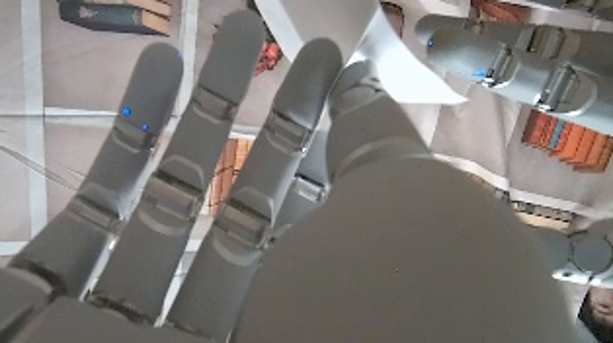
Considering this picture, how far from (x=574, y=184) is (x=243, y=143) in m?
0.669

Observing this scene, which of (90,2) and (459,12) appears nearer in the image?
(90,2)

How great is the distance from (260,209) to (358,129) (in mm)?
32

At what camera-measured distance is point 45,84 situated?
1.550 ft

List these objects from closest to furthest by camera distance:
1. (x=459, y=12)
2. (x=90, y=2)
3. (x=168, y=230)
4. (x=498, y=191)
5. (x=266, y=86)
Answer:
(x=168, y=230) → (x=90, y=2) → (x=266, y=86) → (x=459, y=12) → (x=498, y=191)

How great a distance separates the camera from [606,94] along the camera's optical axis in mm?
195

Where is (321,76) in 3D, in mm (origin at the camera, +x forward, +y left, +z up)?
(129, -3, 24)

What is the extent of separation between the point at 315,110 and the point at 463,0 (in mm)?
662

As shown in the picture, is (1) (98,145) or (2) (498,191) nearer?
(1) (98,145)

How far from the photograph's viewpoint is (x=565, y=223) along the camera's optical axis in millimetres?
934

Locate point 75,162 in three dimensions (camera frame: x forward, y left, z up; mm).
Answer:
(505, 287, 11)

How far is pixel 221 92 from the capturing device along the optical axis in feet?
0.417

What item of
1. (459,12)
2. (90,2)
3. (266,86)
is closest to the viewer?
(90,2)

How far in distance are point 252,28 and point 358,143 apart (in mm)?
52

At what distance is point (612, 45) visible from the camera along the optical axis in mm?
207

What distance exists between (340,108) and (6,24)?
480mm

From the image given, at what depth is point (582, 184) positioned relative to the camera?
920mm

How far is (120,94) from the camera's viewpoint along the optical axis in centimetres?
51.2

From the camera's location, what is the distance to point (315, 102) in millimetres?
127

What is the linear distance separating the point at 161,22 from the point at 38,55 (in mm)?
143

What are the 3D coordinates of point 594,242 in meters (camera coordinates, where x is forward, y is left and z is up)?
(0.192, -0.113, -0.028)

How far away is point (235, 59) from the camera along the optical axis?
13.0 centimetres
